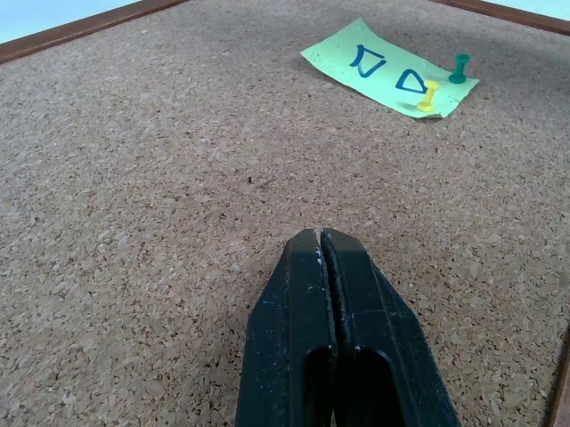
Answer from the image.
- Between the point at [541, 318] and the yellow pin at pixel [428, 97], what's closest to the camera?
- the point at [541, 318]
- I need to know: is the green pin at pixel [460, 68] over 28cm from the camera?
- no
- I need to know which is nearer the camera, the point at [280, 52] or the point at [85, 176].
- the point at [85, 176]
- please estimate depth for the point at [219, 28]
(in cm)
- 20.8cm
